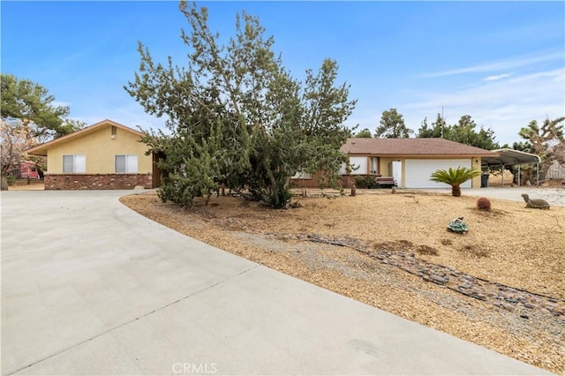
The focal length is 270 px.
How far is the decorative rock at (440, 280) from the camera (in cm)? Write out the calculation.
Opposite edges: (429, 276), (448, 282)
Real size ≈ 28.1 cm
Size in pixels = √((448 − 429)² + (282 − 276)²) = 20 px
Depth = focal length × real size ÷ size in pixels = 270 × 28.1 ÷ 20 = 379.4 cm
